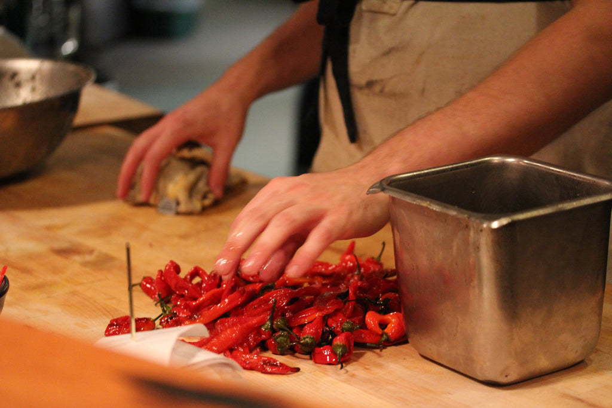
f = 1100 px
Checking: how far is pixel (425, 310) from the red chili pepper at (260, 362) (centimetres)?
17.4
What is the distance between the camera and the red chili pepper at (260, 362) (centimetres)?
109.9
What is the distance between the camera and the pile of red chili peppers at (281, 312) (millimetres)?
1158
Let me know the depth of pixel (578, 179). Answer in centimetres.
106.9
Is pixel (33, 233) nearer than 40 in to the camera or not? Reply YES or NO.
NO
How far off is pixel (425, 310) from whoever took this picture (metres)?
1.070
